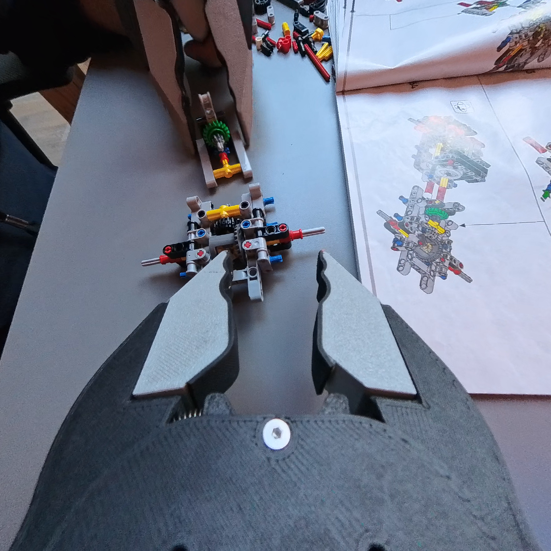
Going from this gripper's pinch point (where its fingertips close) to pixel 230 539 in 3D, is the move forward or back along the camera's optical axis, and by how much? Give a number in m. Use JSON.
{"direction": "back", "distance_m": 0.116}

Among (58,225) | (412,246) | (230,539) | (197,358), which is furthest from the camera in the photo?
(58,225)

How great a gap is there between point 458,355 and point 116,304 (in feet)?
0.763

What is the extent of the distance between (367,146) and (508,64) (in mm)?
138

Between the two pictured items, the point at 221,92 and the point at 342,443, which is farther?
the point at 221,92

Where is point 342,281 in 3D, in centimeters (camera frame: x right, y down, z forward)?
(3.1, 0.3, 10.6)

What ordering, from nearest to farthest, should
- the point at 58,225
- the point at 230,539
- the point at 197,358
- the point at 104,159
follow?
the point at 230,539 < the point at 197,358 < the point at 58,225 < the point at 104,159

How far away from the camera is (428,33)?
21.9cm

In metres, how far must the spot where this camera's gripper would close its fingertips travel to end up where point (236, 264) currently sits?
0.032

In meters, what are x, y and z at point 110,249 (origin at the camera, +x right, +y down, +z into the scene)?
(-0.139, -0.022, 0.194)

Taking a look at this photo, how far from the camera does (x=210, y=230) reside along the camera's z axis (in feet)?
0.555

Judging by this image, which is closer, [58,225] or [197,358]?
[197,358]

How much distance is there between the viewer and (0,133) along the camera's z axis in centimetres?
25.1

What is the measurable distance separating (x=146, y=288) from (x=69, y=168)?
0.563 ft

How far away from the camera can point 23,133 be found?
16.04 inches

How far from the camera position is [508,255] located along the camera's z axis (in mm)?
151

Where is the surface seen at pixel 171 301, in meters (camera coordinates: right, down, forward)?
(-0.042, 0.010, 0.093)

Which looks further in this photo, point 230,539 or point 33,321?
point 33,321

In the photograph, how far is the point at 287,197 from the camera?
0.192 m

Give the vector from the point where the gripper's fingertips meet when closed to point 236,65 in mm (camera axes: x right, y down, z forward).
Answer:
(-31, -155, 33)

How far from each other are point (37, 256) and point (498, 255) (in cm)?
35.5

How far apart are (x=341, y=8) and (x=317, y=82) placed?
0.119 meters

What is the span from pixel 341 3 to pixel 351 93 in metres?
0.153

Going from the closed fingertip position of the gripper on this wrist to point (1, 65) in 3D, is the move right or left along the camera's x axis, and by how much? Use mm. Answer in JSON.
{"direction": "left", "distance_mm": 392}

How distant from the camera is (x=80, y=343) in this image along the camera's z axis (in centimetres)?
16.7

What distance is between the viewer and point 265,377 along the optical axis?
14.5cm

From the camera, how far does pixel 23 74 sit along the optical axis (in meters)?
0.319
